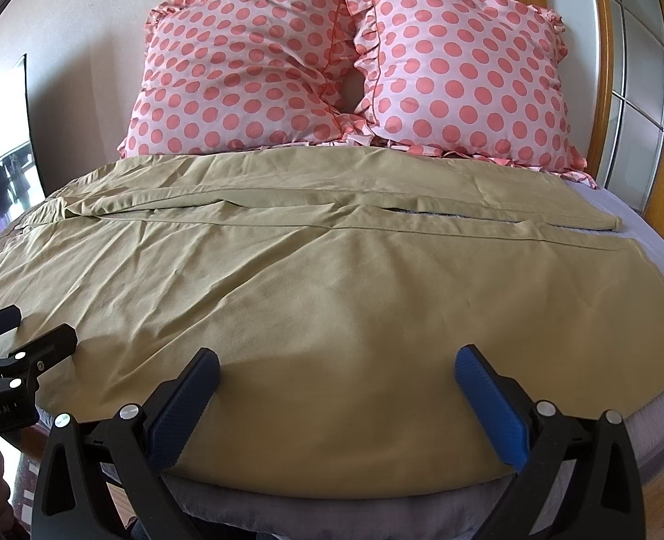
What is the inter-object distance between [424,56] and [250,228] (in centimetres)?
35.9

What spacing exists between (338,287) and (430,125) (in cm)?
32.3

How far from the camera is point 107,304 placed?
0.14 metres

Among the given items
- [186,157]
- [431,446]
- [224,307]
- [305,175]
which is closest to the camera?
[431,446]

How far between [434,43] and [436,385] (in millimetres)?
444

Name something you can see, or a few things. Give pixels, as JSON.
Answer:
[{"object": "bed", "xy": [661, 242]}]

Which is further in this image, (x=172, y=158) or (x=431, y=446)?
(x=172, y=158)

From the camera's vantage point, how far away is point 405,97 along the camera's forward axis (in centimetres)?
35.2

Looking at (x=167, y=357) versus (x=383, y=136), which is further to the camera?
(x=383, y=136)

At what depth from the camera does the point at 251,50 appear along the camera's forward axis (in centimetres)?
37.1

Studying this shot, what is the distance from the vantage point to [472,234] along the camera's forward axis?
0.19 m

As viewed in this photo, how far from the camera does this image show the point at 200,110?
0.37 m

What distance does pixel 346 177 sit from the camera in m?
0.27

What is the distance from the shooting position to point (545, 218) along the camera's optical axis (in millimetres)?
211

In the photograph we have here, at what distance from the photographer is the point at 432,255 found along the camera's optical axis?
0.17m

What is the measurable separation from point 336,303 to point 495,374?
8.3 cm

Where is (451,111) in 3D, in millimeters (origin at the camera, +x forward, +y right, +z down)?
(332, 169, -225)

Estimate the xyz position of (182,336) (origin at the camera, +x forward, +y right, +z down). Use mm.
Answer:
(123, -73, 33)
